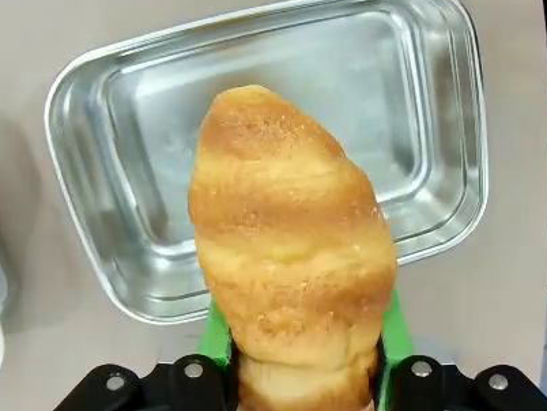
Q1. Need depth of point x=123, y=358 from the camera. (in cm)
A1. 29.7 cm

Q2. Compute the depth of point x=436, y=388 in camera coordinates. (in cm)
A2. 9.7 cm

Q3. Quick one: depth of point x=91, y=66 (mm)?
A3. 190 mm

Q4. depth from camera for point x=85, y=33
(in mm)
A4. 224 mm

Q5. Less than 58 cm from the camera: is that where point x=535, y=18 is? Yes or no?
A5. yes

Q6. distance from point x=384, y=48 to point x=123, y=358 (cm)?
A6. 24.2 cm

